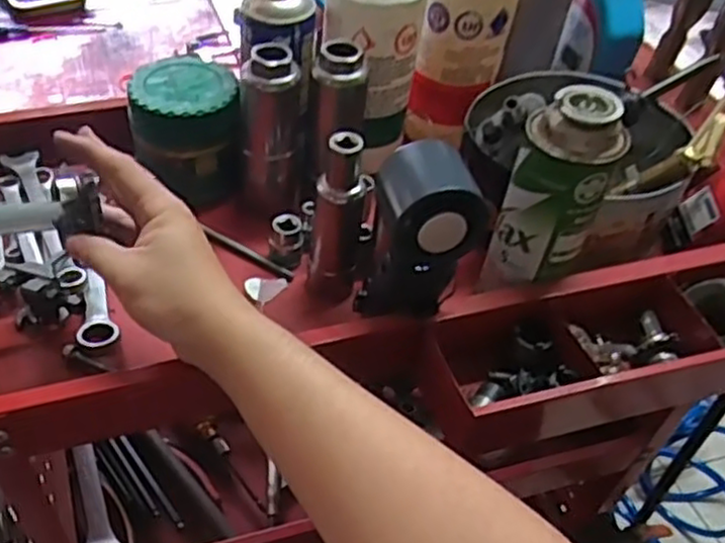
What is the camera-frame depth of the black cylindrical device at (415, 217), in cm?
48.1
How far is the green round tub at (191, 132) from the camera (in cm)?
65.8
